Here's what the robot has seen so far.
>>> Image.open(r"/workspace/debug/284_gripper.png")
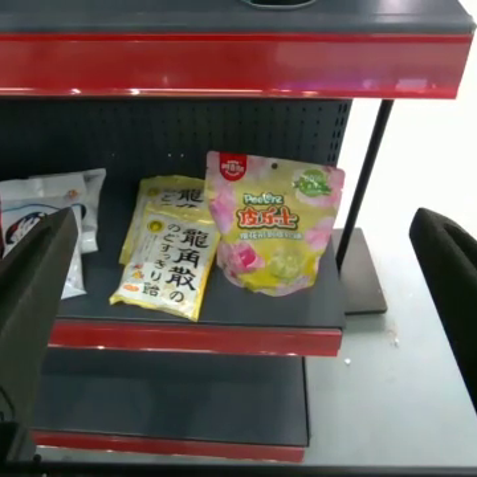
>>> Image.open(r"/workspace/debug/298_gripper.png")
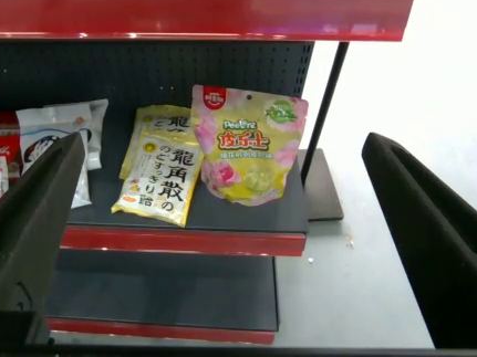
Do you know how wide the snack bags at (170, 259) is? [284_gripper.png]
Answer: 121 mm
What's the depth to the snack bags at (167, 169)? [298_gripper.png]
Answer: 666 mm
